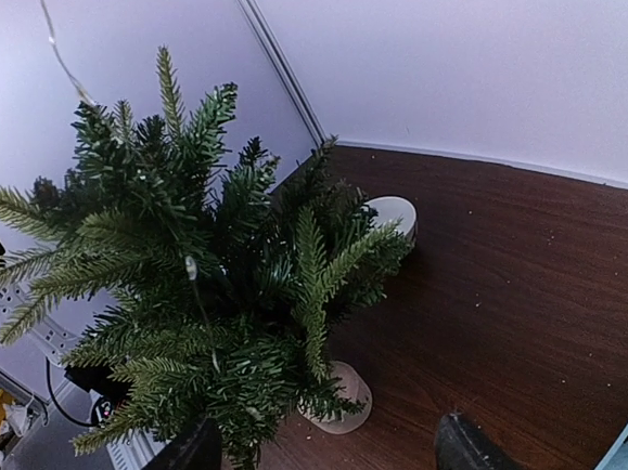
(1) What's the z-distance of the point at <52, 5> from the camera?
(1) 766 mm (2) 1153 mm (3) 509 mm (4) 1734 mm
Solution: 3
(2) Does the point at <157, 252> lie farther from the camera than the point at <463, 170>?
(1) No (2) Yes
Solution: 1
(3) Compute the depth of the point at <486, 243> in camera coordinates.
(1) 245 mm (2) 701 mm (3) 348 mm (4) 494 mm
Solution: 4
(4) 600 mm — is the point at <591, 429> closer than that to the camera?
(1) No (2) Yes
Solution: 2
